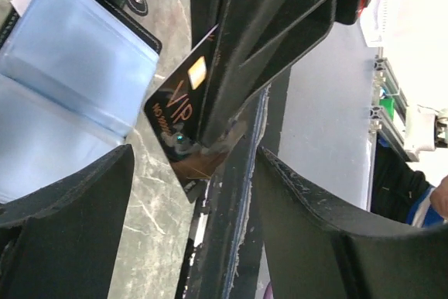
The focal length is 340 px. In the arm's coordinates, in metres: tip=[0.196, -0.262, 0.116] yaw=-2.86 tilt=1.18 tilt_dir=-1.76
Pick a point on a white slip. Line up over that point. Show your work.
White slip: pixel (23, 2)
Going straight down, the gripper lands at: (193, 154)
Offset right in the image ≈ -0.041 m
Offset up in the image ≈ 0.086 m
Image right, in the arm's axes = (cos(yaw), sin(yaw)) = (cos(-2.86), sin(-2.86)) = (-0.961, -0.278)
Image up, in the arm's axes = (-sin(yaw), cos(yaw)) = (0.278, -0.961)
Move = offset right × image right + offset up × image up = -0.041 × (-0.961, -0.278) + 0.086 × (0.278, -0.961) = (0.063, -0.071) m
Goal = tip + move = (0.196, -0.262) + (0.063, -0.071) = (0.259, -0.333) m
Length of the move = √(0.063² + (-0.071)²) = 0.095 m
Lined up before moving (within 0.02 m)? 0.095 ≥ 0.02, so no
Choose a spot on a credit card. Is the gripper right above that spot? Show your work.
Credit card: pixel (178, 113)
Going straight down, the gripper lands at: (193, 154)
Offset right in the image ≈ -0.023 m
Offset up in the image ≈ 0.016 m
Image right, in the arm's axes = (cos(yaw), sin(yaw)) = (cos(-2.86), sin(-2.86)) = (-0.961, -0.278)
Image up, in the arm's axes = (-sin(yaw), cos(yaw)) = (0.278, -0.961)
Move = offset right × image right + offset up × image up = -0.023 × (-0.961, -0.278) + 0.016 × (0.278, -0.961) = (0.027, -0.009) m
Goal = tip + move = (0.196, -0.262) + (0.027, -0.009) = (0.223, -0.271) m
Length of the move = √(0.027² + (-0.009)²) = 0.028 m
Lined up (within 0.02 m)? 0.028 ≥ 0.02, so no
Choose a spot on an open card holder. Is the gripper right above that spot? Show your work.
Open card holder: pixel (39, 94)
Going straight down, the gripper lands at: (193, 154)
Offset right in the image ≈ -0.031 m
Offset up in the image ≈ 0.033 m
Image right, in the arm's axes = (cos(yaw), sin(yaw)) = (cos(-2.86), sin(-2.86)) = (-0.961, -0.278)
Image up, in the arm's axes = (-sin(yaw), cos(yaw)) = (0.278, -0.961)
Move = offset right × image right + offset up × image up = -0.031 × (-0.961, -0.278) + 0.033 × (0.278, -0.961) = (0.039, -0.023) m
Goal = tip + move = (0.196, -0.262) + (0.039, -0.023) = (0.235, -0.285) m
Length of the move = √(0.039² + (-0.023)²) = 0.045 m
Lined up (within 0.02 m)? 0.045 ≥ 0.02, so no
